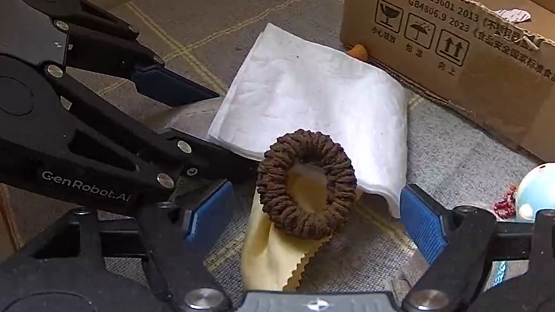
Would the brown scrunchie go between two walls 2cm apart? Format: JSON
Answer:
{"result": false}
Compare the brown scrunchie with the white cloth: which one is closer to the camera? Format: JSON
Answer:
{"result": "brown scrunchie"}
For the log: distance between the brown scrunchie at 306,147 and the white cloth at 292,84? Use centimetres. Roughly is fine. Format: JSON
Answer:
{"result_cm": 7}
